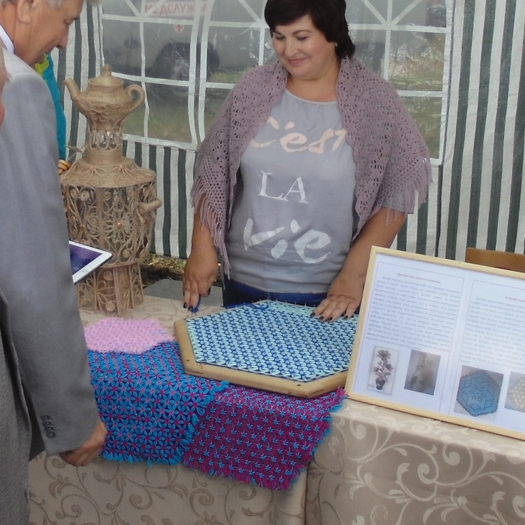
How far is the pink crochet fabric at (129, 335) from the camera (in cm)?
215.8
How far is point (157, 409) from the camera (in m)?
1.92
